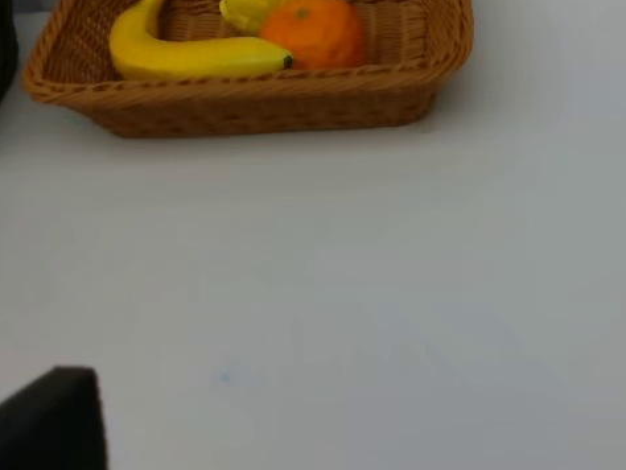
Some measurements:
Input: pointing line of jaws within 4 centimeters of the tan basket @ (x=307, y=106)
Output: no
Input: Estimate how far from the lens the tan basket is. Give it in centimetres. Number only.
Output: 53.1
